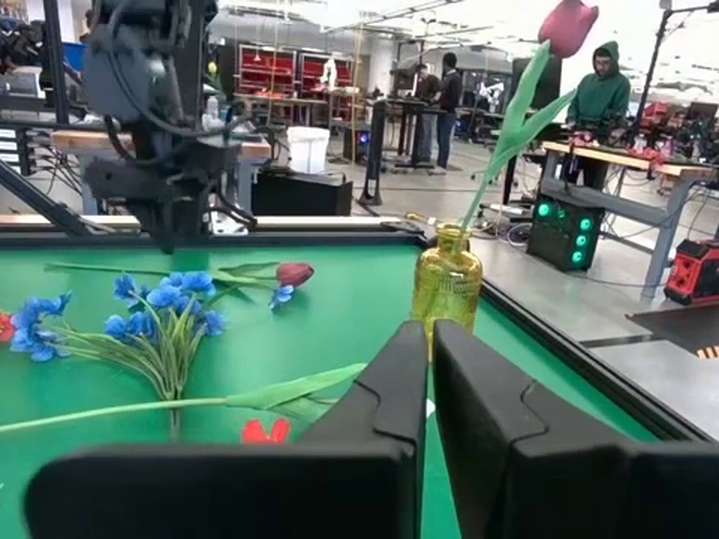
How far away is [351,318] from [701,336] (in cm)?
279.1

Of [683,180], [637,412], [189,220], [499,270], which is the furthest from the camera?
[499,270]

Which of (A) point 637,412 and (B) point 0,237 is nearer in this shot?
(A) point 637,412

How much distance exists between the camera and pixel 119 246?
695 millimetres

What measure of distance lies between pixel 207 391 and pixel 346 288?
26.1 centimetres

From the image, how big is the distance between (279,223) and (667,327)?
2.633 meters

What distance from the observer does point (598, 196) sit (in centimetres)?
328.9

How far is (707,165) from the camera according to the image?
273.0cm

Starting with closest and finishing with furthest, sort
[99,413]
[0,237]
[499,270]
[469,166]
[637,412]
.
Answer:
1. [99,413]
2. [637,412]
3. [0,237]
4. [499,270]
5. [469,166]

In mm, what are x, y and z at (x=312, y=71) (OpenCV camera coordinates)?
(-473, -1997, 4843)

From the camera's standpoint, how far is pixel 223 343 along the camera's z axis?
0.473 m

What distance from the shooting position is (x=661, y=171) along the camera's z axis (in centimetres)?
271.6

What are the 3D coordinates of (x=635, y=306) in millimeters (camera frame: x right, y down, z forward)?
(1709, 227, 2922)

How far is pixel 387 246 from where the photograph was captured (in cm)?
80.8

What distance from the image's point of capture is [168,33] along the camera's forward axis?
45.7 cm

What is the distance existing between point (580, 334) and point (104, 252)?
2.394m

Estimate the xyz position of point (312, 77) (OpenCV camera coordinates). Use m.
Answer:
(-0.474, -1.943, 4.860)

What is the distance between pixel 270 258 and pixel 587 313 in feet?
8.261

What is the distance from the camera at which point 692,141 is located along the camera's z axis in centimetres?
291.7

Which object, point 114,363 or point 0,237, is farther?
point 0,237

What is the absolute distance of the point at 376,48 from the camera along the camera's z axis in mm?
4921

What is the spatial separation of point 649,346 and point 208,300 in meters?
2.556

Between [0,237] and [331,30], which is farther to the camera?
[331,30]
